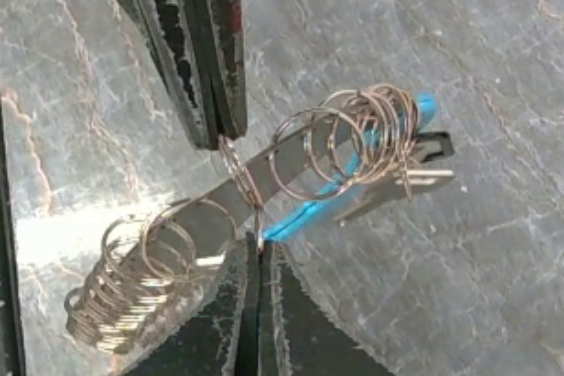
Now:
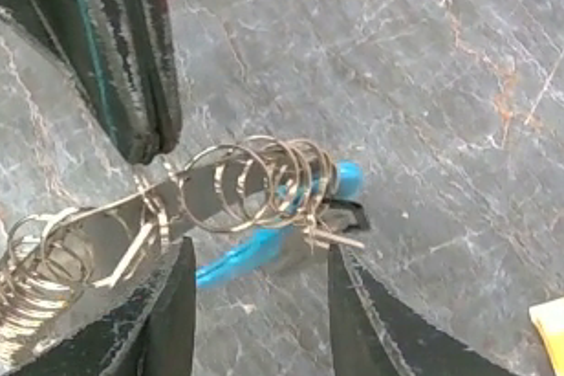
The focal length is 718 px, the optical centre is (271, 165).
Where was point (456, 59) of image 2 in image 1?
[538, 23]
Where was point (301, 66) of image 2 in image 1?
[366, 18]
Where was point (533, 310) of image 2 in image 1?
out of view
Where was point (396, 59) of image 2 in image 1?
[470, 18]
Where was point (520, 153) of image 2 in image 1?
out of view
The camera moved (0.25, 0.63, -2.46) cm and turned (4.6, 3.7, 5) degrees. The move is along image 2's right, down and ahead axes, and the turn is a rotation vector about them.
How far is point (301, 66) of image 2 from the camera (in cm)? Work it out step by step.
Same point in image 1: (366, 18)
Lens distortion: small
Corrected for the turn = (366, 18) rotated by (-4.6, -3.7, -5) degrees = (308, 72)
Parallax in x = 308 - 301 = 7 px, too small to triangulate
Depth ≈ 41.1 cm
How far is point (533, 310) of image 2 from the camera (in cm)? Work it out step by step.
Same point in image 1: out of view, so can't triangulate
Depth ≈ 35.4 cm
